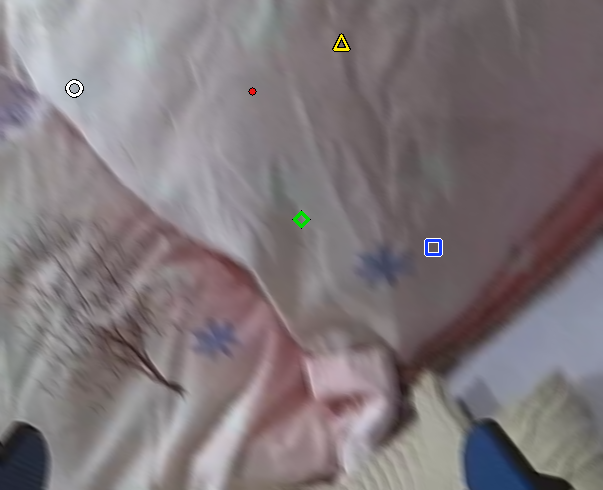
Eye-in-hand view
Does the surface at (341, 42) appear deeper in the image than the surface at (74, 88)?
Nope.
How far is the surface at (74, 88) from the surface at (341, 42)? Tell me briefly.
About 13.5 centimeters apart.
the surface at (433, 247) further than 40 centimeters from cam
Nope.
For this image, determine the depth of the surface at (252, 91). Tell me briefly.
Looks like 17.6 centimeters.
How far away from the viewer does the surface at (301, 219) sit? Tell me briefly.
Looks like 20.6 centimeters.
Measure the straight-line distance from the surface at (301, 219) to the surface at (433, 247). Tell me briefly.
Just about 5.6 centimeters.
